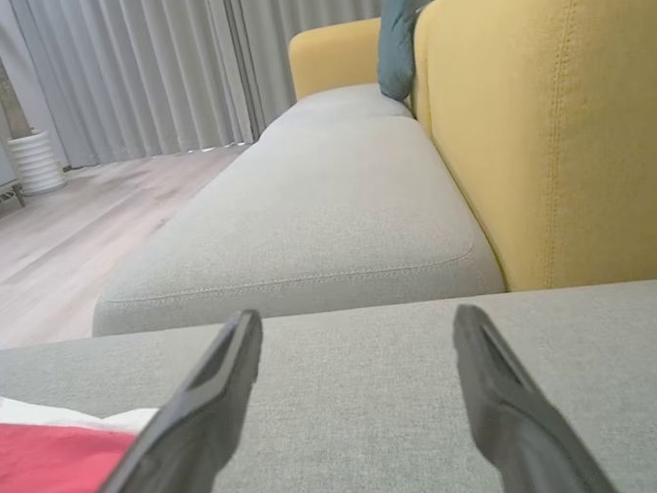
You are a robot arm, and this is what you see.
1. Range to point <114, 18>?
approx. 365.5 cm
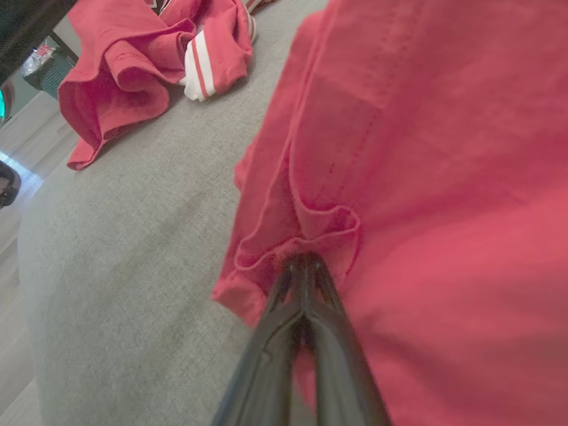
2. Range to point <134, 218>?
approx. 19.8 cm
